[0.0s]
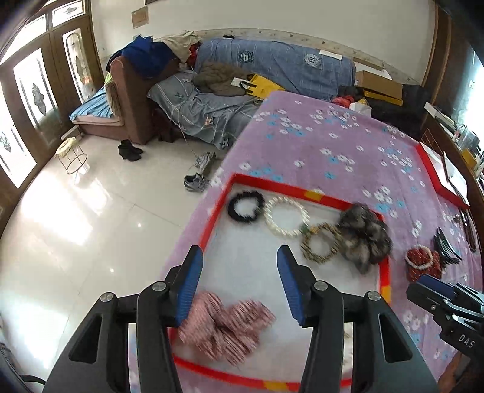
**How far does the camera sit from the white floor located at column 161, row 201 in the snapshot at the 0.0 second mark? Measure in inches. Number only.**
48.2

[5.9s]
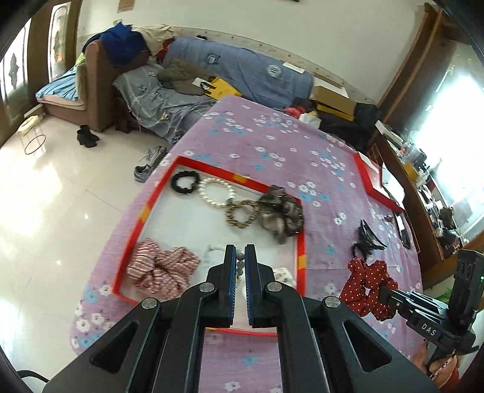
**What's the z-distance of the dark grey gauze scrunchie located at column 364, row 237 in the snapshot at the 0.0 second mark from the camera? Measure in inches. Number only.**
8.4

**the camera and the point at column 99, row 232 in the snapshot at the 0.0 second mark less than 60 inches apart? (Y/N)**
Y

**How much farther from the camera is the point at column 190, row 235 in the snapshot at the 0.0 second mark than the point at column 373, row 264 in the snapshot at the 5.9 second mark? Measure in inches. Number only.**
3.0

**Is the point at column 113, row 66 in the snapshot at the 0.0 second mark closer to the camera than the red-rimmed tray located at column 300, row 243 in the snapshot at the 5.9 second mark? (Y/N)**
N

